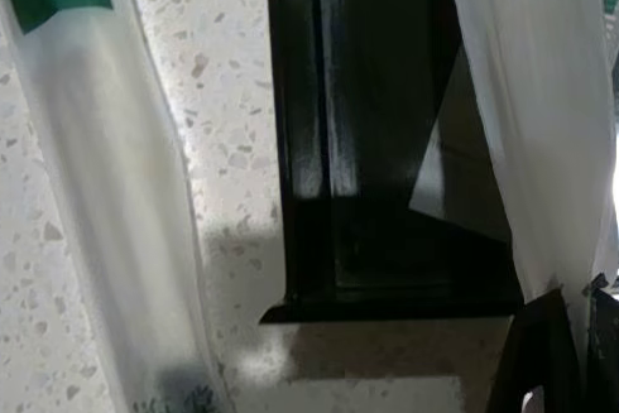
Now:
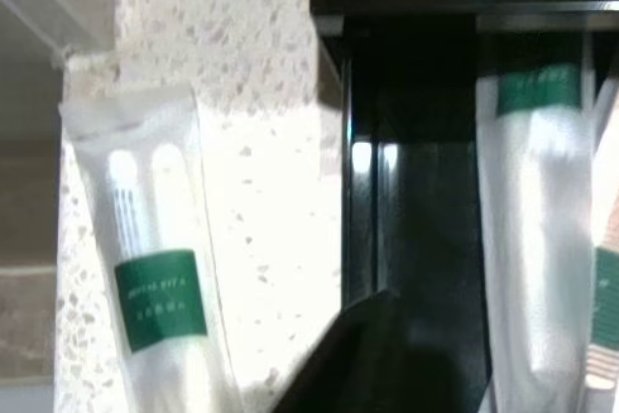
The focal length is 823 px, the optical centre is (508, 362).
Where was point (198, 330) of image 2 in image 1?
[101, 2]
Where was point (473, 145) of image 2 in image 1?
out of view
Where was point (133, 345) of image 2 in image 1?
[24, 26]
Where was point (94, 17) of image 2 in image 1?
out of view
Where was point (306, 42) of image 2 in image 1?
out of view
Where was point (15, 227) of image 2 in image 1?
out of view
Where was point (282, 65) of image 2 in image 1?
out of view
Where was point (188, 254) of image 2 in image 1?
out of view
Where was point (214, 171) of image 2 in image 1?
out of view
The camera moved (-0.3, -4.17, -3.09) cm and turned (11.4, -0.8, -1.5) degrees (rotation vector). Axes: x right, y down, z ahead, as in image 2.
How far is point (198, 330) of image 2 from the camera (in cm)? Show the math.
Match in image 1: (101, 2)
Lens distortion: small
With the camera's turn undone = (101, 2) rotated by (-11.4, 0.8, 1.5) degrees = (147, 176)
Parallax in y = 176 - 330 = -154 px
Pixels from centre = 176 - 362 = -186 px
Depth = (focal length × move down - pixels from centre × move ahead) / parallax = (823 × (-4.17) - (-186) × (-3.09)) / (-154) = (-3431.91 - 574.74) / (-154) = -4006.65 / (-154) = 26.0 cm
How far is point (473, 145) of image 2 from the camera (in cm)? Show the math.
Match in image 1: out of view, so can't triangulate
Estimated depth ≈ 26.4 cm
